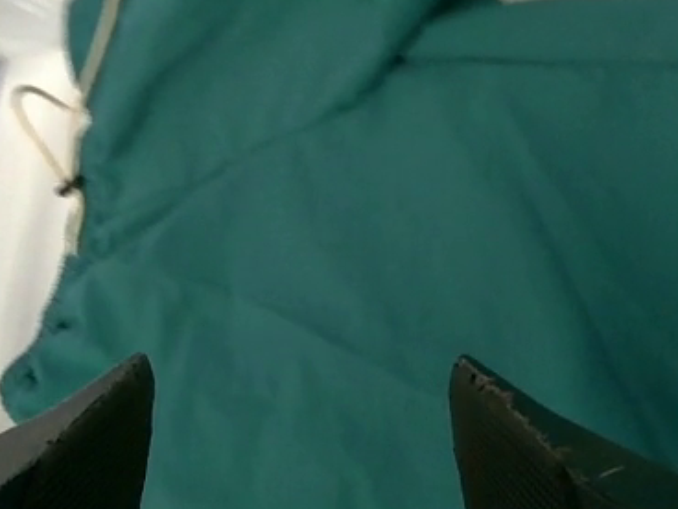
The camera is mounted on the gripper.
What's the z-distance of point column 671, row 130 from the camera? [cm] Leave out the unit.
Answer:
23.7
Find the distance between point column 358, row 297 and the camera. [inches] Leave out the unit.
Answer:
12.6
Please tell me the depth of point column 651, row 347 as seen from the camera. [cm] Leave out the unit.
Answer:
23.0
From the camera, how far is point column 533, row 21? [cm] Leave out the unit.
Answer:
27.7
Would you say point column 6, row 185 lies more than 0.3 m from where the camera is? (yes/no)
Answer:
yes
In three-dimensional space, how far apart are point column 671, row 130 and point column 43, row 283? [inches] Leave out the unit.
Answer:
19.3
